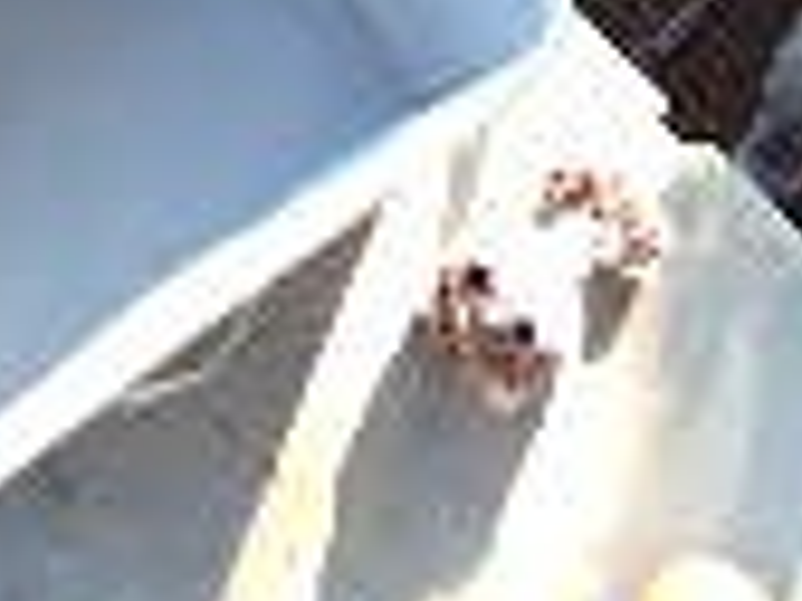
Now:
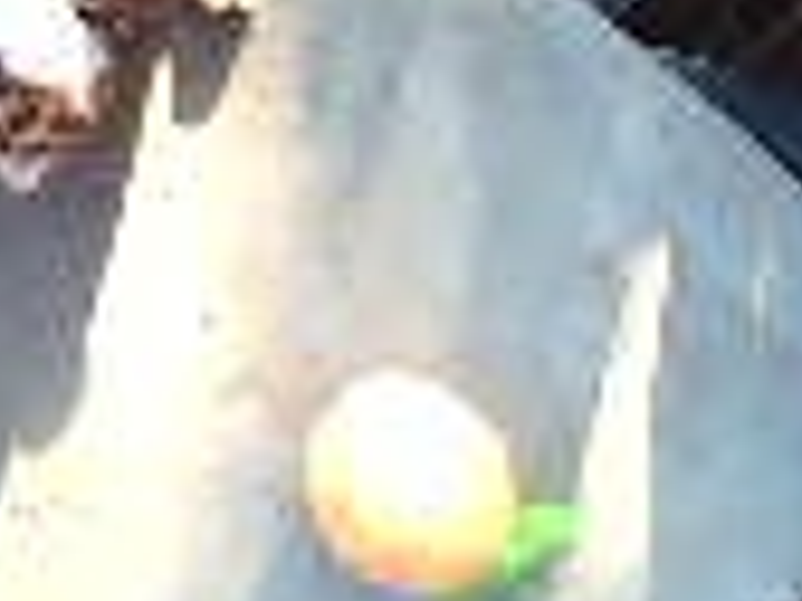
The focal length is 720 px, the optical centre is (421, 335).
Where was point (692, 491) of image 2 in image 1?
out of view
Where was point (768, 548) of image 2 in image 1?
out of view
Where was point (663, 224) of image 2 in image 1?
out of view
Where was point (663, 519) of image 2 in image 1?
out of view
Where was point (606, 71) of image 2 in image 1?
out of view
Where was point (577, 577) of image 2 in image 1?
out of view
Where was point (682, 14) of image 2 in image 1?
out of view
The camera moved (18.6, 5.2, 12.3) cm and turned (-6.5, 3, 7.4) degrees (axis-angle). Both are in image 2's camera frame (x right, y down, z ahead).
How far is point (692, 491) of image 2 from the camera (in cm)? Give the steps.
In image 1: out of view, so can't triangulate
Depth by eye ≈ 46.1 cm
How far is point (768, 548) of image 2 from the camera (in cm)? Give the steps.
In image 1: out of view, so can't triangulate
Depth by eye ≈ 50.2 cm
